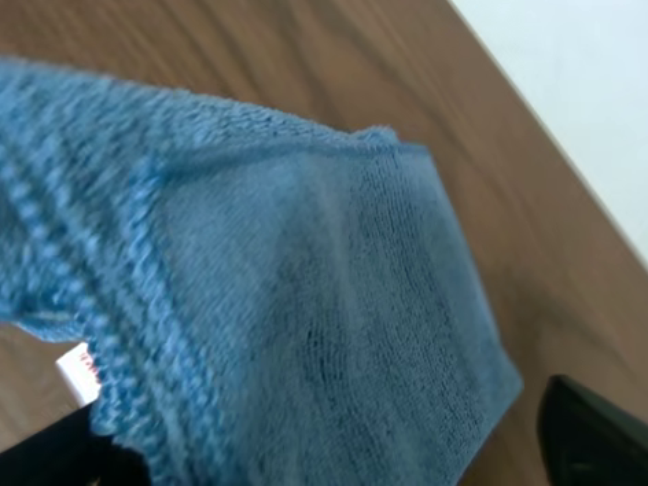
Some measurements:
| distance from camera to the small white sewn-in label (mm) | 129 |
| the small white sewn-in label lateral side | left |
